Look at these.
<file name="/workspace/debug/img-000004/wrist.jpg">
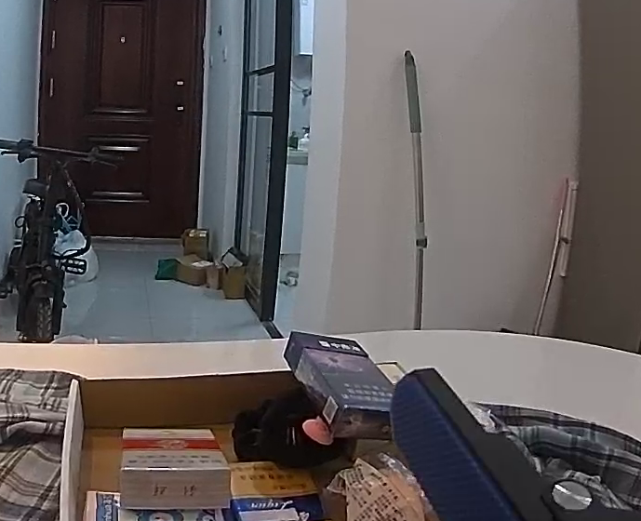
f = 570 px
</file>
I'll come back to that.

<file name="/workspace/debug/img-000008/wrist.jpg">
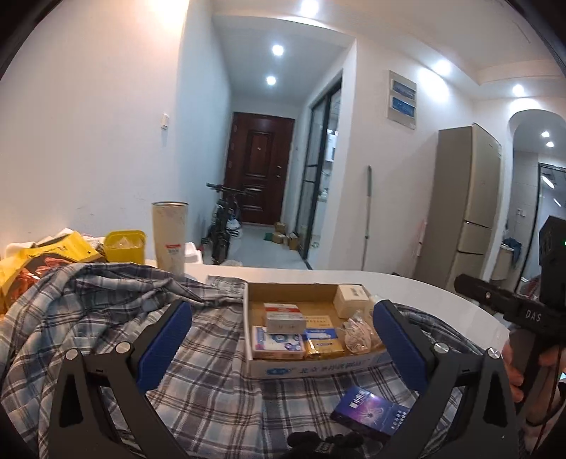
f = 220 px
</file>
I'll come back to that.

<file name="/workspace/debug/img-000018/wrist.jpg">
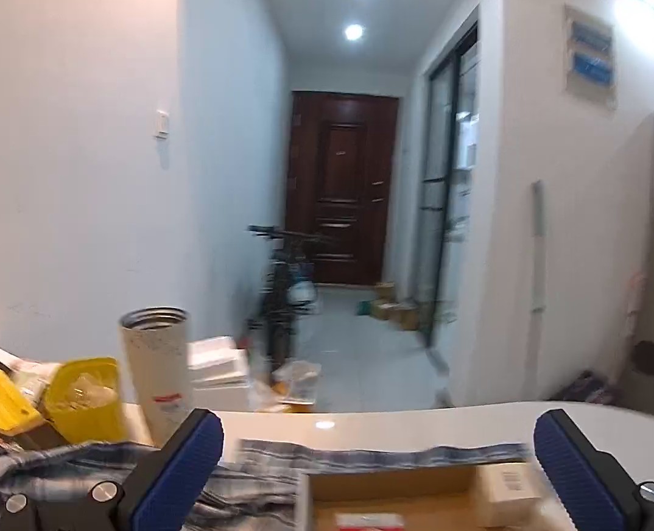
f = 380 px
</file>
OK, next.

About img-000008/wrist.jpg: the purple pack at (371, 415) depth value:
0.16 meters
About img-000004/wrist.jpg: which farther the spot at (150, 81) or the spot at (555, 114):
The spot at (150, 81)
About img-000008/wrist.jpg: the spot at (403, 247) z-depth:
1.75 meters
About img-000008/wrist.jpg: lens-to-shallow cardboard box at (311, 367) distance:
0.23 meters
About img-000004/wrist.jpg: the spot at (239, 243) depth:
3.24 meters
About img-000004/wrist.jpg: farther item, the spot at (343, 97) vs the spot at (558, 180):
The spot at (558, 180)
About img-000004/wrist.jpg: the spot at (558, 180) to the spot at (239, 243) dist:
1.89 meters
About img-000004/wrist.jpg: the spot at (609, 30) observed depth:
1.68 meters
